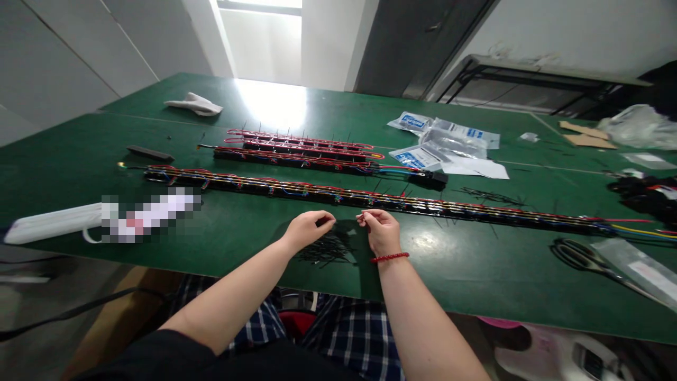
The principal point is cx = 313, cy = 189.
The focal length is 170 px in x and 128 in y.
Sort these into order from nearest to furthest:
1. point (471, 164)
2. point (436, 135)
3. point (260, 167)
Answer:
point (260, 167) < point (471, 164) < point (436, 135)

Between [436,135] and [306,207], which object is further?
[436,135]

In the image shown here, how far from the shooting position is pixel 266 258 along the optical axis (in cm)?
28.5

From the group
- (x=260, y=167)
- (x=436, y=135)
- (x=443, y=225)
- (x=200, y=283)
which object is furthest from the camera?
(x=436, y=135)

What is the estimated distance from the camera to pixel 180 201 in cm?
42.5

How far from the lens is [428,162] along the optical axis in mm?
597

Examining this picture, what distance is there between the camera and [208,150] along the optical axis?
1.896 ft

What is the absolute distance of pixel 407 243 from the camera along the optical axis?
39.6 centimetres

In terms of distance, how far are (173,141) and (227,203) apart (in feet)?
1.401

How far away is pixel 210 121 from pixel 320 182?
622mm

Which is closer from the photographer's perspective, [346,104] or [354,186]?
[354,186]

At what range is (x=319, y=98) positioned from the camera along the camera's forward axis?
0.900 meters

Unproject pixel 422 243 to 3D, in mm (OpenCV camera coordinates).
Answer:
(254, 167, 396)

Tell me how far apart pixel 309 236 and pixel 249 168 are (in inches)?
13.90

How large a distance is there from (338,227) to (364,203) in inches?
4.38

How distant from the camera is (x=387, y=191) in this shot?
49.1 centimetres

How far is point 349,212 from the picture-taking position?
1.429 ft

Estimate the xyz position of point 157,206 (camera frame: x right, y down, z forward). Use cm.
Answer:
(-38.0, 5.4, 41.0)

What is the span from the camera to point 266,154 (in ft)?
1.760

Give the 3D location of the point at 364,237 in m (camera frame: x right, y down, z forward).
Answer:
(0.116, 0.146, 0.392)

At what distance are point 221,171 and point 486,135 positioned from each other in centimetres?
109.2

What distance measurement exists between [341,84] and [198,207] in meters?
3.150

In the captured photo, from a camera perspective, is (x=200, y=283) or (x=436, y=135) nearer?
(x=200, y=283)
